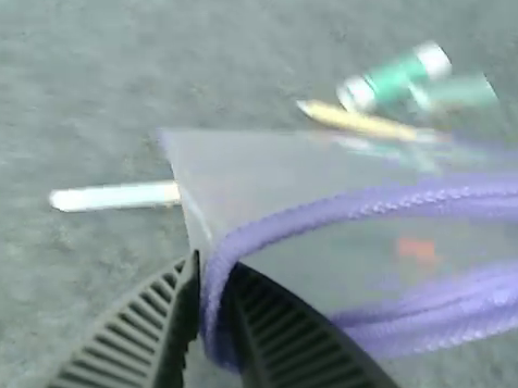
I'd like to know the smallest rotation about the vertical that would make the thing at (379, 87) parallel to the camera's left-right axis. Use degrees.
roughly 32°

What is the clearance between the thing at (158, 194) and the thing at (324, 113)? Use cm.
roughly 10.3 cm

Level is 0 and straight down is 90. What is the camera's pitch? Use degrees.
roughly 63°

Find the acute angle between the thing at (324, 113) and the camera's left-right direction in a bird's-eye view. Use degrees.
roughly 14°

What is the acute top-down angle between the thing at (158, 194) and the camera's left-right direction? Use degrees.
roughly 8°

